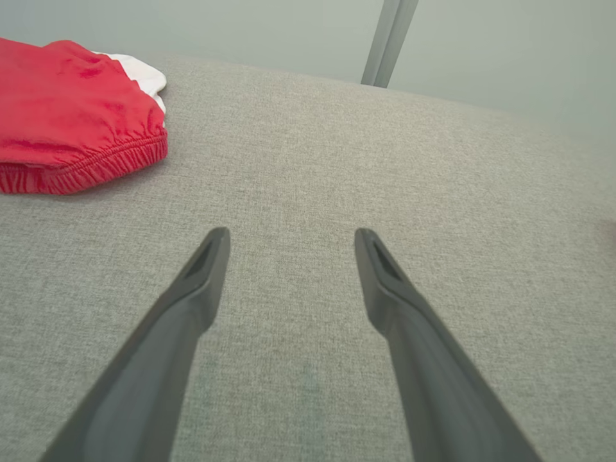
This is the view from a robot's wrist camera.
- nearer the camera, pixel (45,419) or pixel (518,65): Pixel (45,419).
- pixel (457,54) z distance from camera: 70.4 centimetres.
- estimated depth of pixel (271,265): 18.0 centimetres.
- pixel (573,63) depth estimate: 71.9 centimetres.
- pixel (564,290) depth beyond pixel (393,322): 13.6 centimetres.
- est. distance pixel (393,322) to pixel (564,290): 20.1 centimetres.
